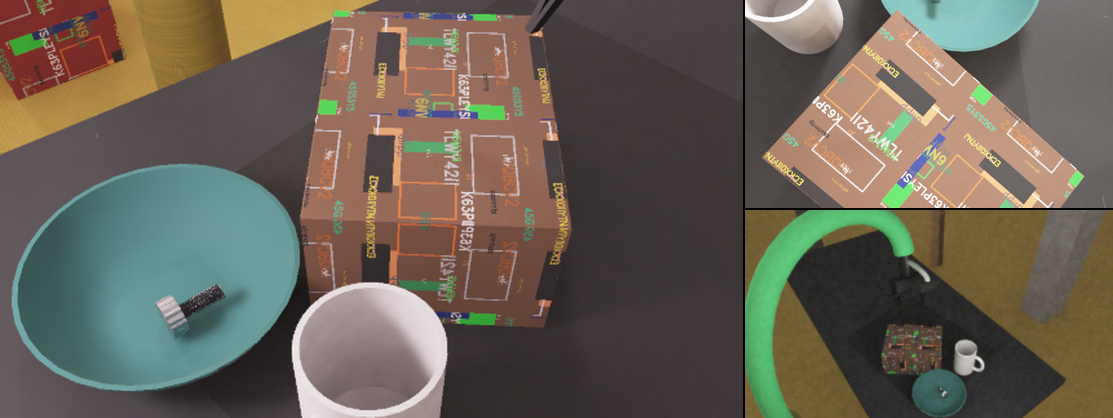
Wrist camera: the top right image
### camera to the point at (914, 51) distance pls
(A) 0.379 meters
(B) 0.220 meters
B

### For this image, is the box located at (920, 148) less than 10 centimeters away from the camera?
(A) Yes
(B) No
B

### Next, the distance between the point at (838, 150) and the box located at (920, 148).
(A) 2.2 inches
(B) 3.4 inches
A

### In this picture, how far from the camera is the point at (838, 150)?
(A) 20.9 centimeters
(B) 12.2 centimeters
A

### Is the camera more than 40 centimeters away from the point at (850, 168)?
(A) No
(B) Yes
A

